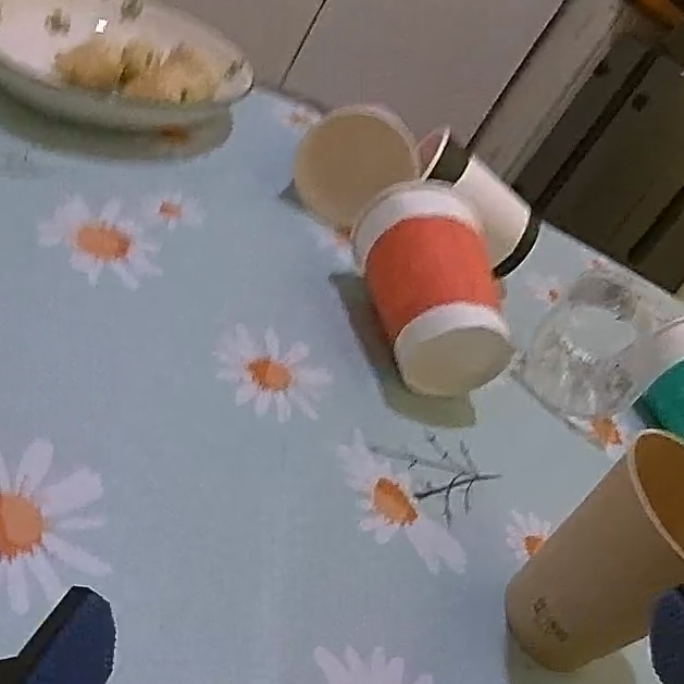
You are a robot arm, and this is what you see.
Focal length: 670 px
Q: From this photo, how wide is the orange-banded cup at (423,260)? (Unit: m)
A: 0.060 metres
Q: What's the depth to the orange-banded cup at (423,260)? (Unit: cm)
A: 31.6 centimetres
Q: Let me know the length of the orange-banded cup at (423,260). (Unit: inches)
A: 4.4 inches
